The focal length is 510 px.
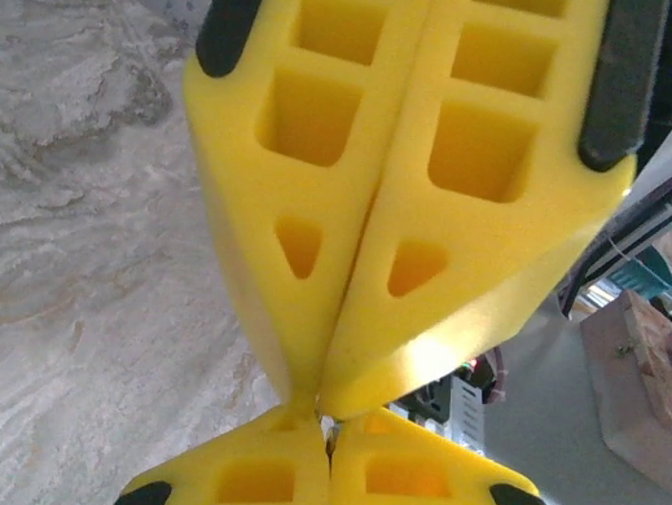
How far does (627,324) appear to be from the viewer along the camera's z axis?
27.42 inches

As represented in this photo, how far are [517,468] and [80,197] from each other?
1.537ft

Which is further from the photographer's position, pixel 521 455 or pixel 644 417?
pixel 644 417

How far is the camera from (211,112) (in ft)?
0.18

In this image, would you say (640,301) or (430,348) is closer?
(430,348)

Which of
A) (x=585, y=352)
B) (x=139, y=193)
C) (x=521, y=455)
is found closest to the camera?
(x=139, y=193)

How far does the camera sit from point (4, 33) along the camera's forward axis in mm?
479

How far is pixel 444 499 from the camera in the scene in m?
0.06

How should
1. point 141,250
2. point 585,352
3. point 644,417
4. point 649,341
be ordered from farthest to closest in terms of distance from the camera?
point 585,352 → point 649,341 → point 644,417 → point 141,250

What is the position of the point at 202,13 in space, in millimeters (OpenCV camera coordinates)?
(-194, -348, 723)

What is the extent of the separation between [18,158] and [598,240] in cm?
75.5

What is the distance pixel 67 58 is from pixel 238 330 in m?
0.34

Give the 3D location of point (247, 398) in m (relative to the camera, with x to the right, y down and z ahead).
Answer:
(-0.065, 0.108, 0.378)

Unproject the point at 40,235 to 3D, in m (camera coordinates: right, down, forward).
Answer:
(-0.216, -0.013, 0.364)

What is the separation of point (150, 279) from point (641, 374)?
0.57 metres

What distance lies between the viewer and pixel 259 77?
0.187ft

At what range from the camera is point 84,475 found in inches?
11.19

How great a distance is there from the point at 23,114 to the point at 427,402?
441 millimetres

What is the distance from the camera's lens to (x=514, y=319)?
0.06m

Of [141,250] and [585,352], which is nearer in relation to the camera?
[141,250]

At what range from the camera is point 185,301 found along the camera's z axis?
40.2cm

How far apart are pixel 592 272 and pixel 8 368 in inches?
30.46

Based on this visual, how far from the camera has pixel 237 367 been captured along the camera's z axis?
39.0 centimetres
